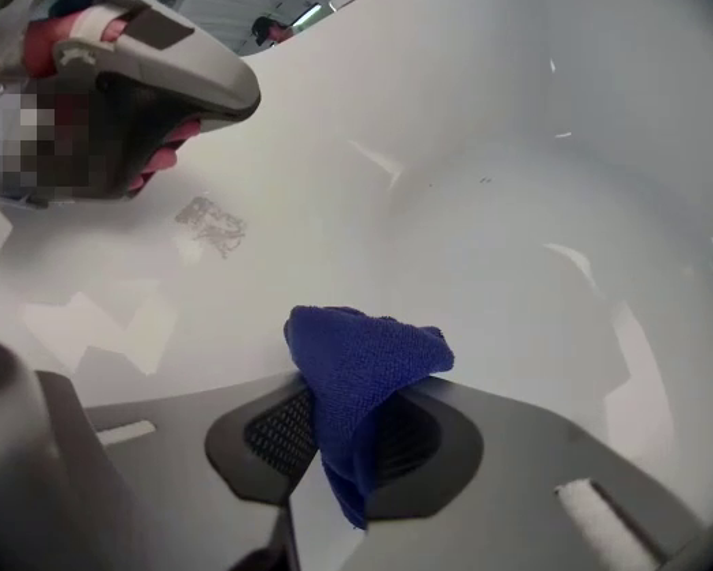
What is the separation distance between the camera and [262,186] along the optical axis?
7.89 inches

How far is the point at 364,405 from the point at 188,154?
0.813 ft

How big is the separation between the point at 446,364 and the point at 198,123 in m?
0.186

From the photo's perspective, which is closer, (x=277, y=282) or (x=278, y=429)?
(x=278, y=429)

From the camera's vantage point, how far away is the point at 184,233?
0.131 meters

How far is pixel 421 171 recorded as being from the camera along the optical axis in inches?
15.21

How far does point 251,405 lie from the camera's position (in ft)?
0.211

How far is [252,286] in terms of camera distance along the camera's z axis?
0.538ft

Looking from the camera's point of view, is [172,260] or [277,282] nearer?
[172,260]

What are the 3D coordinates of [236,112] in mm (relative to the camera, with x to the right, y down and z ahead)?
(-65, -92, 79)

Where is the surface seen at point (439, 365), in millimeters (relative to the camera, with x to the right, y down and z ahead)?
(37, 36, 85)

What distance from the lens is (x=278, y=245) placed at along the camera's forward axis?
0.643ft

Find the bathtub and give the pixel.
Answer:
[531,195]

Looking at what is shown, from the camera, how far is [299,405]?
0.263 feet

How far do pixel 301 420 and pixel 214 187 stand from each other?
0.662 ft

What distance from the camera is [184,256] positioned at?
0.418 ft

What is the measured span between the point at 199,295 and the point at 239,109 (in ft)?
0.411
